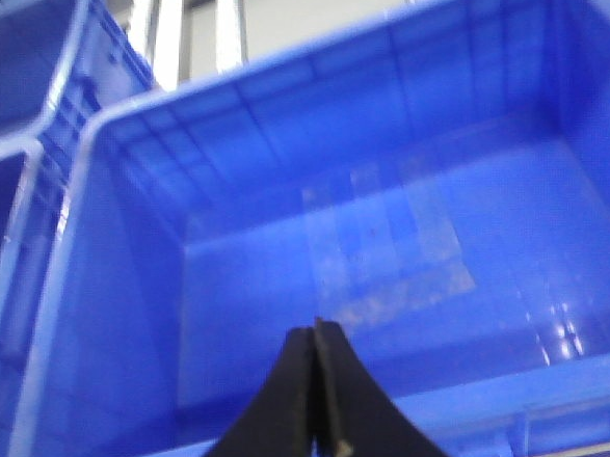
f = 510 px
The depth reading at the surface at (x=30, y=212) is 0.432 m.
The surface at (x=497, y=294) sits 0.435 m from the camera.
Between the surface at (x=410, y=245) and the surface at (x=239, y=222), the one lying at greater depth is the surface at (x=239, y=222).
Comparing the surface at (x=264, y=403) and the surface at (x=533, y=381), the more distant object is the surface at (x=533, y=381).
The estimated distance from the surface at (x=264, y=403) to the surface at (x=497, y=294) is 0.392 m.
